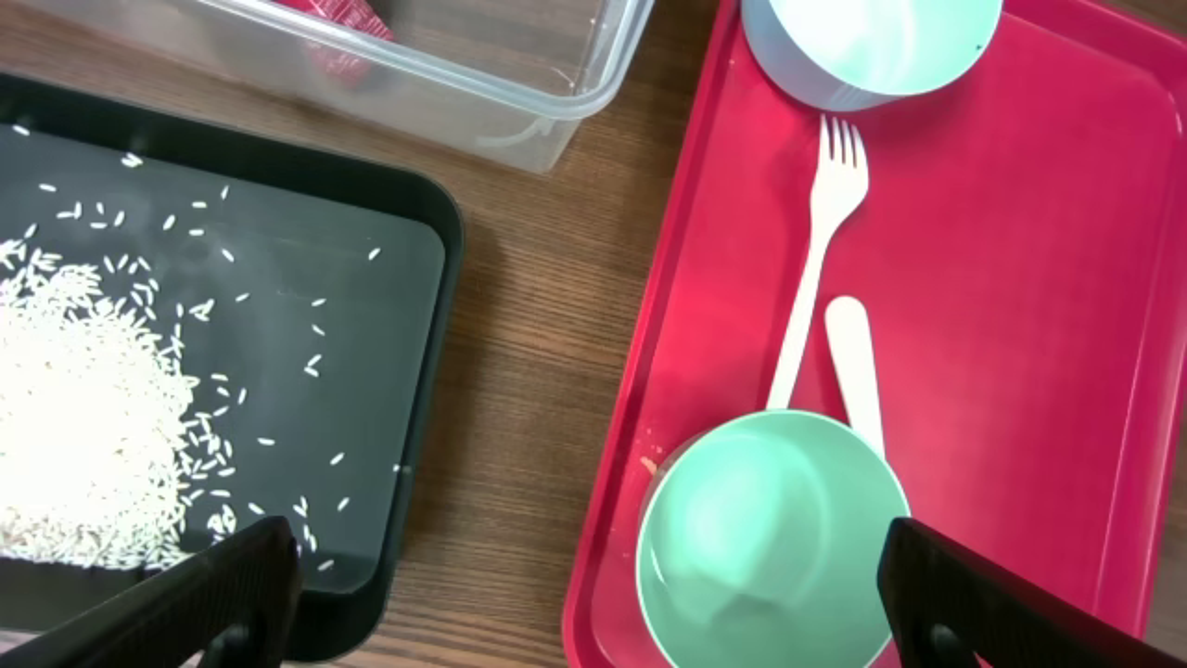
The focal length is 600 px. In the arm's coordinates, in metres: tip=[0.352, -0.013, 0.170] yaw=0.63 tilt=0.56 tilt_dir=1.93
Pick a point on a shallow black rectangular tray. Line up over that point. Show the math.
Shallow black rectangular tray: at (47, 592)
Spot straight below the gripper: (525, 440)
Offset right in the picture ≈ -0.178 m
Offset up in the picture ≈ -0.056 m
Picture right, in the arm's axes = (cos(yaw), sin(yaw)) = (cos(0.63), sin(0.63)) = (0.808, 0.589)
Picture up, in the arm's axes = (-sin(yaw), cos(yaw)) = (-0.589, 0.808)
Move = offset right * picture right + offset up * picture up = -0.178 * (0.808, 0.589) + (-0.056) * (-0.589, 0.808) = (-0.111, -0.150) m
Target = tip + move = (0.352, -0.013) + (-0.111, -0.150) = (0.241, -0.163) m
Distance to move = sqrt((-0.111)^2 + (-0.150)^2) = 0.187 m
Lined up before the move (within 0.02 m)? 0.187 >= 0.02, so no
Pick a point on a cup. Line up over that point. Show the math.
Cup: at (855, 54)
Spot straight below the gripper: (525, 440)
Offset right in the picture ≈ 0.164 m
Offset up in the picture ≈ 0.196 m
Picture right, in the arm's axes = (cos(yaw), sin(yaw)) = (cos(0.63), sin(0.63)) = (0.808, 0.589)
Picture up, in the arm's axes = (-sin(yaw), cos(yaw)) = (-0.589, 0.808)
Move = offset right * picture right + offset up * picture up = 0.164 * (0.808, 0.589) + 0.196 * (-0.589, 0.808) = (0.017, 0.255) m
Target = tip + move = (0.352, -0.013) + (0.017, 0.255) = (0.369, 0.242) m
Distance to move = sqrt(0.017^2 + 0.255^2) = 0.256 m
Lined up before the move (within 0.02 m)? 0.256 >= 0.02, so no
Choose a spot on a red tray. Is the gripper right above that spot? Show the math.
Red tray: at (1008, 253)
Spot straight below the gripper: (525, 440)
Offset right in the picture ≈ 0.256 m
Offset up in the picture ≈ 0.099 m
Picture right, in the arm's axes = (cos(yaw), sin(yaw)) = (cos(0.63), sin(0.63)) = (0.808, 0.589)
Picture up, in the arm's axes = (-sin(yaw), cos(yaw)) = (-0.589, 0.808)
Move = offset right * picture right + offset up * picture up = 0.256 * (0.808, 0.589) + 0.099 * (-0.589, 0.808) = (0.149, 0.231) m
Target = tip + move = (0.352, -0.013) + (0.149, 0.231) = (0.501, 0.218) m
Distance to move = sqrt(0.149^2 + 0.231^2) = 0.275 m
Lined up (within 0.02 m)? 0.275 >= 0.02, so no
